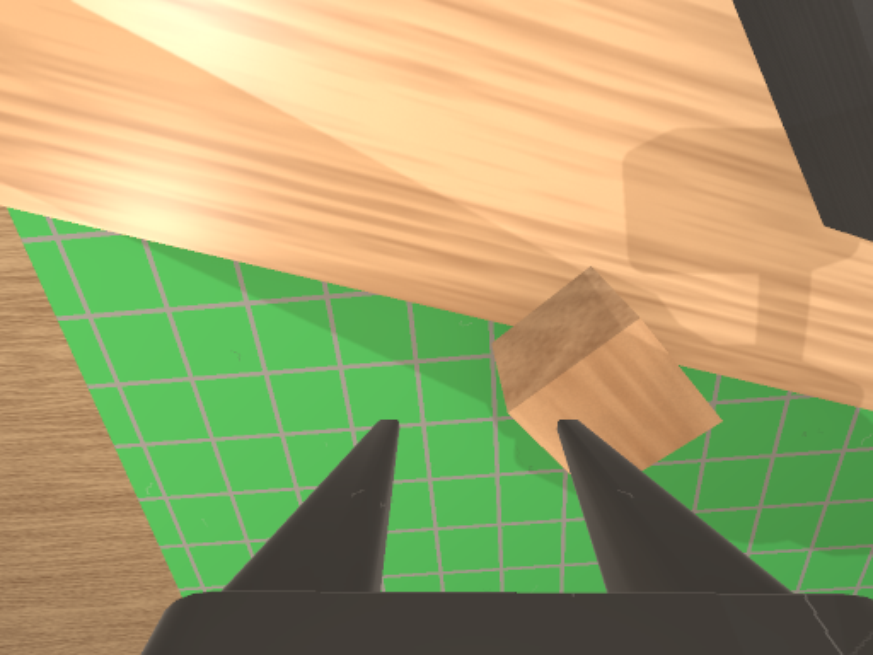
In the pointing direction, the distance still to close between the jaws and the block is 1.3 cm.
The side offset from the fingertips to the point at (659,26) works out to 5.5 cm right.
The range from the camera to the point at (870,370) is 20.0 cm.
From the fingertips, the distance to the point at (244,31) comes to 13.7 cm.
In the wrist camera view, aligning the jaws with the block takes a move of 3.6 cm right and 0.9 cm up.
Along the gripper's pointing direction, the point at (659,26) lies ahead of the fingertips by 5.9 cm.
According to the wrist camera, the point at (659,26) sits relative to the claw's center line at 10.4 cm up.
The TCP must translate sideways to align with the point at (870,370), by 16.5 cm right.
